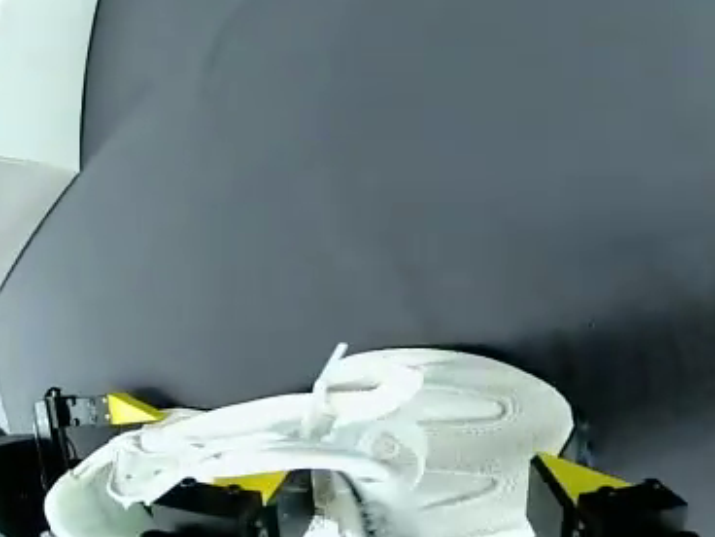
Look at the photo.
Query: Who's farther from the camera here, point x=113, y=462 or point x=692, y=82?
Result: point x=113, y=462
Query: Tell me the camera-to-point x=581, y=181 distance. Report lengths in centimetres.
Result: 16
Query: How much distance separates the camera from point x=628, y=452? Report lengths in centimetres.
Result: 14
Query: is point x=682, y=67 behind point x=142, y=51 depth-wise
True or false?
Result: false
